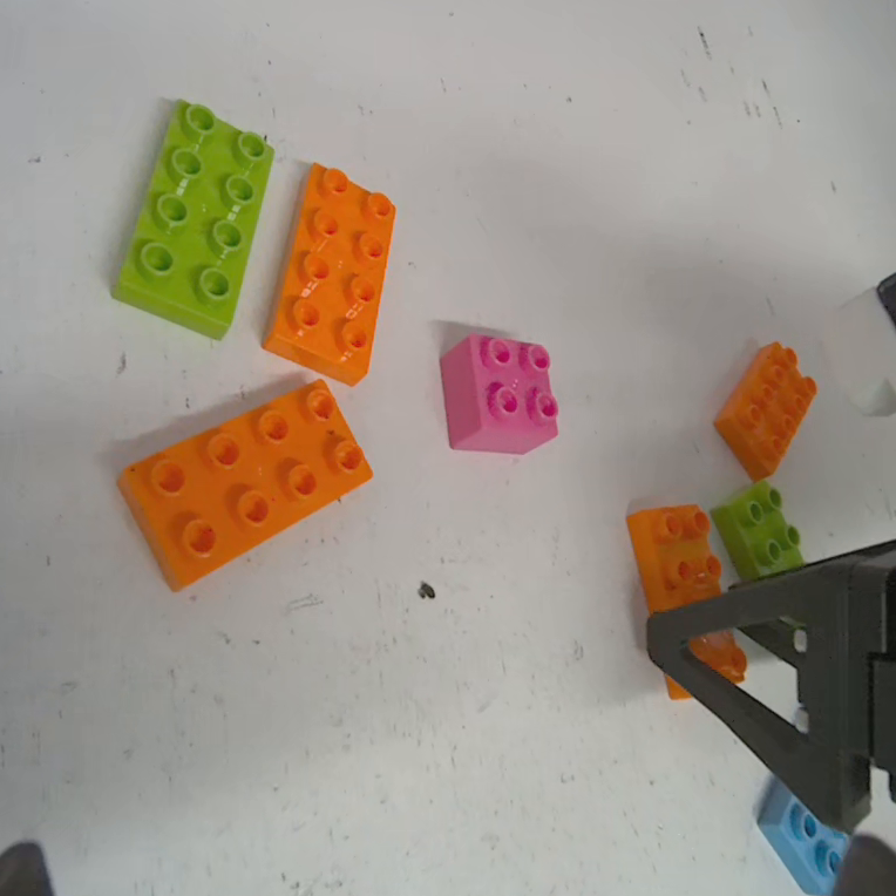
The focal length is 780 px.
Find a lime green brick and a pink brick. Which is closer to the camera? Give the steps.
Lime green brick: pixel (191, 235), depth ≈ 22.5 cm
Pink brick: pixel (496, 372), depth ≈ 25.9 cm
Depths: 22.5 < 25.9
Answer: lime green brick
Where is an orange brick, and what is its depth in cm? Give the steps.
Location: (215, 494)
Endpoints: (143, 534), (348, 428)
Size in pixels = sqrt((348 - 143)^2 + (534 - 428)^2) = 231 px
Actual size ≈ 6.4 cm
Distance from the camera = focal length * actual size / size in pixels = 780 * 6.4 / 231 = 21.6 cm
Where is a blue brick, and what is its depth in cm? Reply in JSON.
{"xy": [809, 855], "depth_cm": 28.0}
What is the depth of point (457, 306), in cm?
28.4
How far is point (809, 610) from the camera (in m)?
0.22
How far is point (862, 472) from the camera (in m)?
0.39
